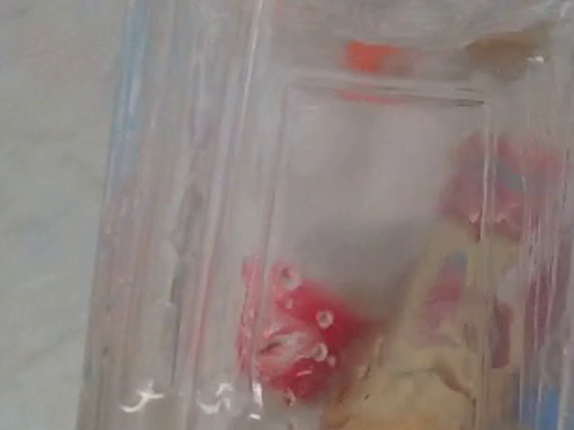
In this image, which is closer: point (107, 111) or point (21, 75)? point (107, 111)
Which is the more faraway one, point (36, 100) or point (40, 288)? point (36, 100)
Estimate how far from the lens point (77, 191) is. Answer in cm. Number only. 51.8
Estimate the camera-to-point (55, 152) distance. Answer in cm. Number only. 55.4
